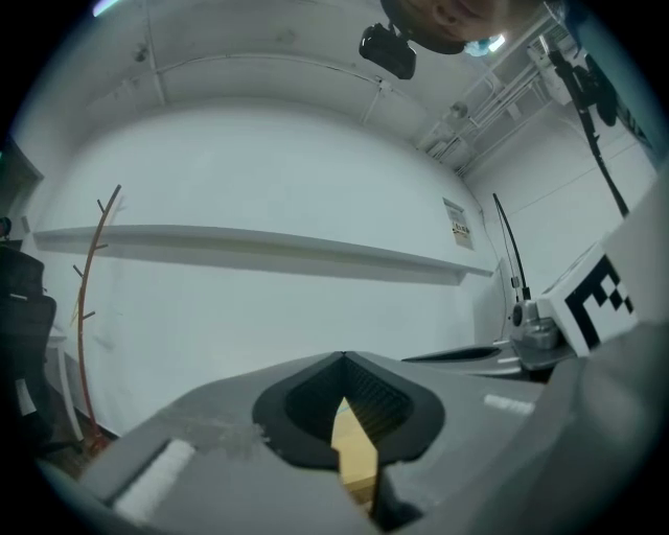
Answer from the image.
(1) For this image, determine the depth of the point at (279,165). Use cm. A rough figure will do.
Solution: The camera is 83 cm from the point at (279,165).
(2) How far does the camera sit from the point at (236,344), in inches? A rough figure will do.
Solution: About 26 in from the camera.
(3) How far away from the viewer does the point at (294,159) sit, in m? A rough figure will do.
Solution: It's roughly 0.88 m from the lens.
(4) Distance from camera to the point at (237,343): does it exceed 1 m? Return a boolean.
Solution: False
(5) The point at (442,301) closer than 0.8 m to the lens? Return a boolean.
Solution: False
